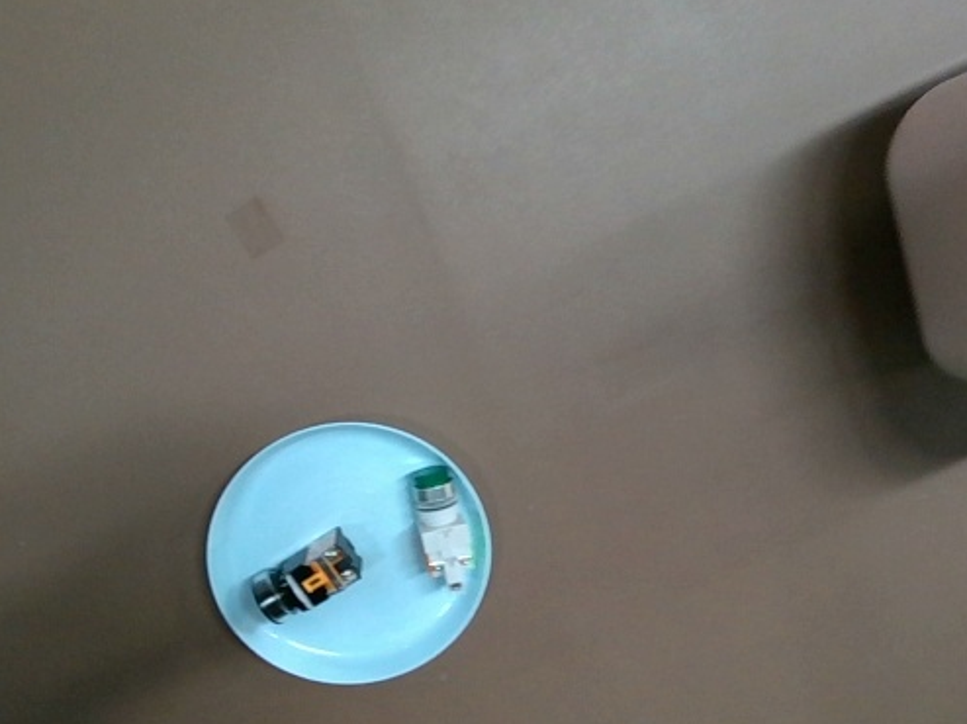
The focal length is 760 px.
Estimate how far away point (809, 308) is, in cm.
50.9
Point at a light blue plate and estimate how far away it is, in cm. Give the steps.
Location: (329, 476)
Opposite edges: (208, 553), (490, 553)
Size in pixels = 490 - 208 = 282 px
True size ≈ 18.6 cm
Distance = focal length × true size / size in pixels = 760 × 18.6 / 282 = 50.1 cm
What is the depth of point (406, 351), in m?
0.486
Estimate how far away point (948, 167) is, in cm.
41.2
